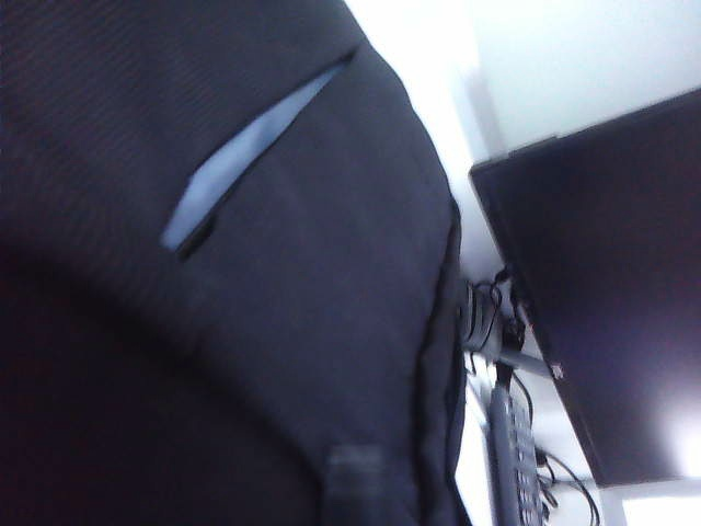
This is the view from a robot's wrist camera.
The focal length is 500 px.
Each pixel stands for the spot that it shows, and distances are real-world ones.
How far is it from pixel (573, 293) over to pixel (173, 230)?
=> 17.6 inches
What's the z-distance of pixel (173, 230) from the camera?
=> 4.9 inches
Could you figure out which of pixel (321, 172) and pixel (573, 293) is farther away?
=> pixel (573, 293)
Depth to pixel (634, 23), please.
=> 17.3 inches
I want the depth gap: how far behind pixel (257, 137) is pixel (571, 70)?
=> 12.4 inches
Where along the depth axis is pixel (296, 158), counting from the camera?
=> 6.8 inches
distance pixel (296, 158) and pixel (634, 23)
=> 16.3 inches
